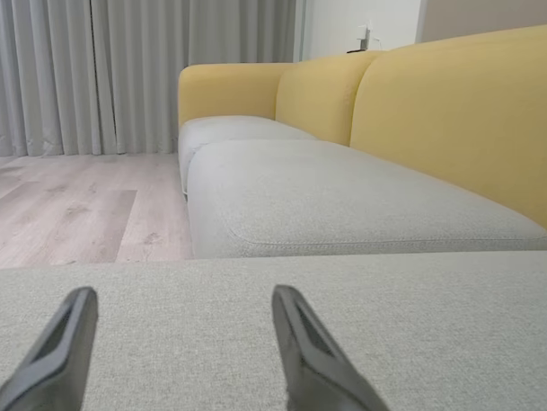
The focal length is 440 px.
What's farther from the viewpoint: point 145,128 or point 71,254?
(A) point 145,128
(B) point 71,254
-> A
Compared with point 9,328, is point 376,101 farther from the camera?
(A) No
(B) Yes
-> B
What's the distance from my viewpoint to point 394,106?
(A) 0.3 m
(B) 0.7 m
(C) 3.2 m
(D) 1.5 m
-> D
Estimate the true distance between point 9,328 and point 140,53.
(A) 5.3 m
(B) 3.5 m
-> B
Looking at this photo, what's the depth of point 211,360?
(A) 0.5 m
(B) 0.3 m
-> B
